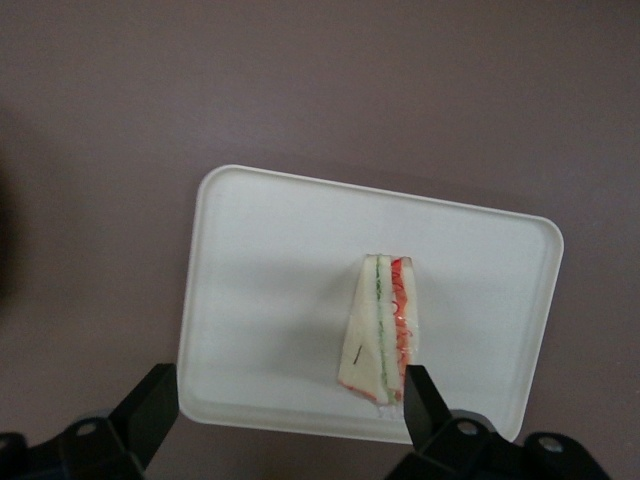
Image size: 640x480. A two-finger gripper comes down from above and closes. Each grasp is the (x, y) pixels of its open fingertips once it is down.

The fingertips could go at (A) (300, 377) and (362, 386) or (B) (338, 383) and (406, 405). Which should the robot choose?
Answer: B

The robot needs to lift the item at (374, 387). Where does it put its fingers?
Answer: [[343, 388], [404, 397]]

